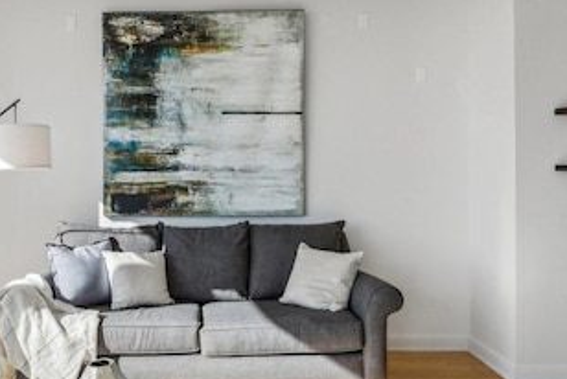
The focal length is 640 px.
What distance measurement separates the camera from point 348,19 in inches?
185

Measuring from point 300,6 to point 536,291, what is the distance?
97.5 inches

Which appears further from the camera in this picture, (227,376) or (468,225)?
(468,225)

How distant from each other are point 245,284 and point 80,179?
56.7 inches

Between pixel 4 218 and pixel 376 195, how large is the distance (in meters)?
2.70

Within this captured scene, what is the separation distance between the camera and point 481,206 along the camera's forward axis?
465 centimetres

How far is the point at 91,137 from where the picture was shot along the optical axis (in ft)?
14.9

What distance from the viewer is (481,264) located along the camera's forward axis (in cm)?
467

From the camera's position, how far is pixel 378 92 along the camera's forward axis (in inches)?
186

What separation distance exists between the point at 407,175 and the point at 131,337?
7.58ft

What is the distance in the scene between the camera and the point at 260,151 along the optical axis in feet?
15.1

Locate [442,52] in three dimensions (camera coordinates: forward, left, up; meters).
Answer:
(4.76, -1.13, 1.00)

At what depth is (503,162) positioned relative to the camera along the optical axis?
170 inches

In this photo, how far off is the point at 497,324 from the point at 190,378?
6.80 ft

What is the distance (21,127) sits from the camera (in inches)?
140

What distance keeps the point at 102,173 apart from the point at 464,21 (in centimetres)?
284

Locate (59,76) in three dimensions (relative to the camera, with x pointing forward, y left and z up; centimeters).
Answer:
(451, 163, 82)

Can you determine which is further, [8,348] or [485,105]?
[485,105]

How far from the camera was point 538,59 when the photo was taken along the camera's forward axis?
414 centimetres

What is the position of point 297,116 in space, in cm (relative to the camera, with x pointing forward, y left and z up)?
(461, -9, 52)
